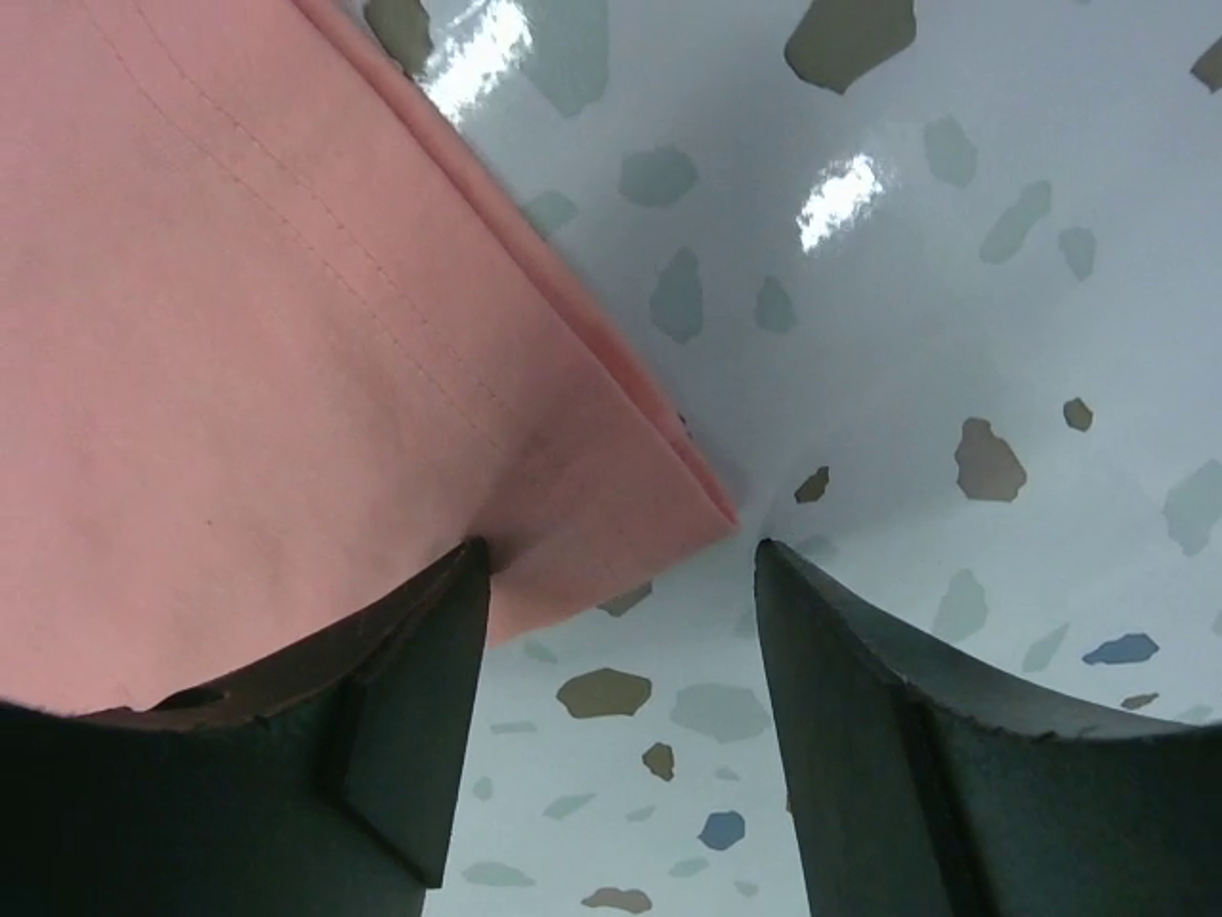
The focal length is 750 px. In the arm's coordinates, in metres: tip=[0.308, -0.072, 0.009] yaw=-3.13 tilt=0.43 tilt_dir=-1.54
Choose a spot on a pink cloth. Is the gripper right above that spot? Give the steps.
Pink cloth: at (298, 354)
Going straight down, the gripper lands at: (619, 554)
Error right in the picture ≈ -0.057 m
Error up in the picture ≈ 0.043 m
Picture right, in the arm's axes = (cos(yaw), sin(yaw)) = (cos(-3.13), sin(-3.13)) = (-1.000, -0.012)
Picture up, in the arm's axes = (-sin(yaw), cos(yaw)) = (0.012, -1.000)
Move = error right × picture right + error up × picture up = -0.057 × (-1.000, -0.012) + 0.043 × (0.012, -1.000) = (0.058, -0.042) m
New position = tip + move = (0.308, -0.072) + (0.058, -0.042) = (0.366, -0.114) m
Length of the move = √(0.058² + (-0.042)²) = 0.072 m
Lined up (within 0.02 m)? 0.072 ≥ 0.02, so no
